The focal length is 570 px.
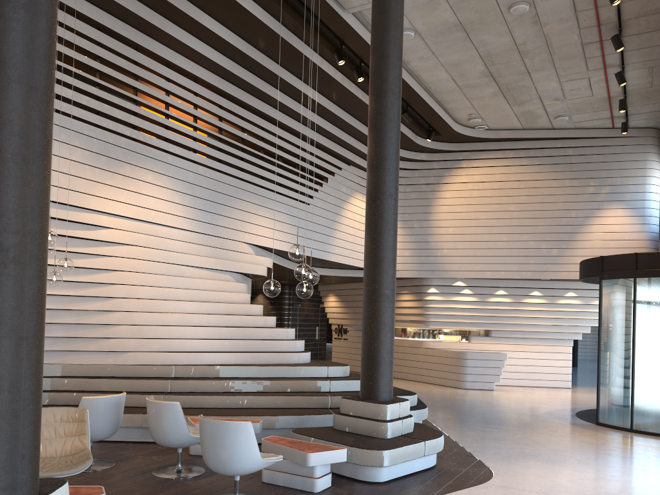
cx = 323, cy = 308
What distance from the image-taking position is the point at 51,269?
702 centimetres

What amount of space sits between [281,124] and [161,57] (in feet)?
9.96

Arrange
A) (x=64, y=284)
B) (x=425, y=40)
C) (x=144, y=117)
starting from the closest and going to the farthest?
(x=64, y=284) < (x=144, y=117) < (x=425, y=40)

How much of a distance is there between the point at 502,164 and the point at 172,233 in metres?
8.71

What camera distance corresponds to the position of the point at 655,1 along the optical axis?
7873mm

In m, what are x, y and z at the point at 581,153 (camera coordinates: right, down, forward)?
(5.96, -3.60, 13.14)

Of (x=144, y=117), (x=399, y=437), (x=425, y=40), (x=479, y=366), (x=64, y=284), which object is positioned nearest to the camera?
(x=399, y=437)

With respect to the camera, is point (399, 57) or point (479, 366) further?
point (479, 366)

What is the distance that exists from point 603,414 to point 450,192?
6784 mm

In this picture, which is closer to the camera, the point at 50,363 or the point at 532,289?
the point at 50,363

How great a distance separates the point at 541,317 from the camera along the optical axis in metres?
14.9

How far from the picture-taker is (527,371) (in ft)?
48.5

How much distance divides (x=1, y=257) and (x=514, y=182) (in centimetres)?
1288

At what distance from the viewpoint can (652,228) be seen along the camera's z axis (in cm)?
1279

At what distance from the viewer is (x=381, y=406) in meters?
6.09

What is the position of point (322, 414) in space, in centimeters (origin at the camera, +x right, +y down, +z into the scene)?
(-1, 137, 739)

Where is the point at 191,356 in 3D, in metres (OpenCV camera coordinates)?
(-1.84, 0.66, 7.92)

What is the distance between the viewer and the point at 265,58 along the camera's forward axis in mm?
9039

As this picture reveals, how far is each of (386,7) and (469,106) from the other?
6.00 metres

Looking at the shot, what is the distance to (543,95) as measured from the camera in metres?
11.2

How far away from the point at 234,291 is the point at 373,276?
352 centimetres

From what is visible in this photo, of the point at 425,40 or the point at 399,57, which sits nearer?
the point at 399,57

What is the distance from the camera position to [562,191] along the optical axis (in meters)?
13.3
